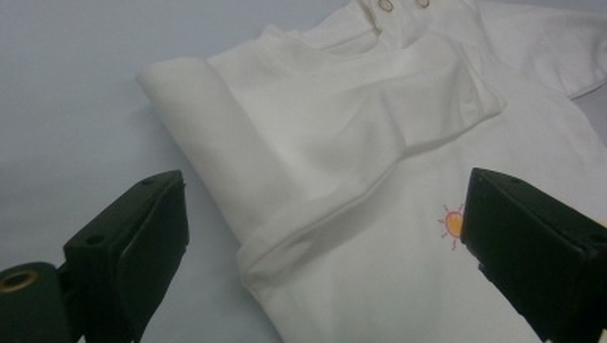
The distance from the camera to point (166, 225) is 8.3 cm.
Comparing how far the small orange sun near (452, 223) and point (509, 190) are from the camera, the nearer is point (509, 190).
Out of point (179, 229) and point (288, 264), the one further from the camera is point (288, 264).
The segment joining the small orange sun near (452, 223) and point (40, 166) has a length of 21.1 cm.
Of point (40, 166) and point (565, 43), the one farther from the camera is point (565, 43).
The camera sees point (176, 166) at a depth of 17.1 cm.
